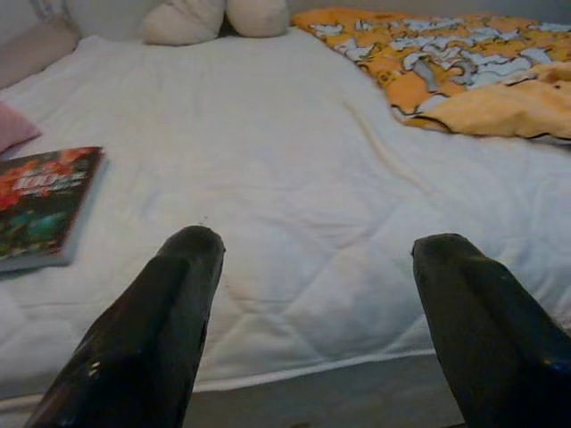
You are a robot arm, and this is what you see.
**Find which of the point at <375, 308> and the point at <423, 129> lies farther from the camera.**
point at <423, 129>

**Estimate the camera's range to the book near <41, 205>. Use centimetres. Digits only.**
39.6

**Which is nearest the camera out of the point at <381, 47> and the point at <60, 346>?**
point at <60, 346>

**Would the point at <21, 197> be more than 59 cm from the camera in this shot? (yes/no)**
no

